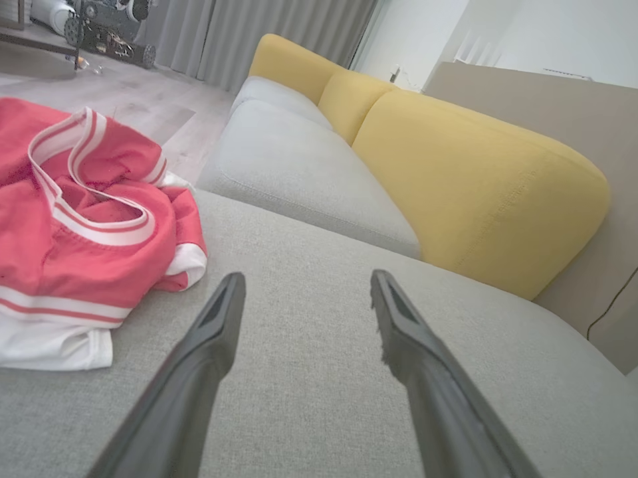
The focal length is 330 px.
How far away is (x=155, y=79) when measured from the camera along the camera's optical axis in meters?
2.583

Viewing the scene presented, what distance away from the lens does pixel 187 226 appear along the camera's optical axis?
0.984ft

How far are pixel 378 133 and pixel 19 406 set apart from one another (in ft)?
4.806

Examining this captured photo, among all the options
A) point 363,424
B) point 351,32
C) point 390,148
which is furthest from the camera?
point 351,32

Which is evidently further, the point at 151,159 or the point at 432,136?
the point at 432,136

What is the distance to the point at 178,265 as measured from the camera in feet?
0.876

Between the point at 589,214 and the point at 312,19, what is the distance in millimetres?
3346

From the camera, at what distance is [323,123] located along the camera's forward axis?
1897 mm

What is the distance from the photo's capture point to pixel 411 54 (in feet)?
7.037

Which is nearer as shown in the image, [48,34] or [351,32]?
[48,34]

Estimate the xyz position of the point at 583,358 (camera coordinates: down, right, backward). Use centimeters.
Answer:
(20.4, 45.1, -55.0)

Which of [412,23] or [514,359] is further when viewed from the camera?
[412,23]

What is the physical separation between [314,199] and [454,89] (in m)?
1.272

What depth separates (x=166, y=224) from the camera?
263 millimetres

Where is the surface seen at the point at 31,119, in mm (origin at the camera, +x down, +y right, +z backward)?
(-110, -262, -281)

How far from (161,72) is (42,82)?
57.94 inches

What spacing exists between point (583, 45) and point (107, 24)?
3195 millimetres

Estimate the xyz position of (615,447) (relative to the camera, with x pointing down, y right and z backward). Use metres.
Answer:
(0.252, 0.357, -0.374)

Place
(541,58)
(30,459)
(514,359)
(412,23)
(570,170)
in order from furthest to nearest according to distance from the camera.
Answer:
(412,23)
(541,58)
(570,170)
(514,359)
(30,459)

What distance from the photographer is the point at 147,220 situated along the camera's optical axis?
25.1cm

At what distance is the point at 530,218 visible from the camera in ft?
2.425

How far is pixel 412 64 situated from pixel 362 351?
2.217m

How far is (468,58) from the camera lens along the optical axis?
176.8 cm
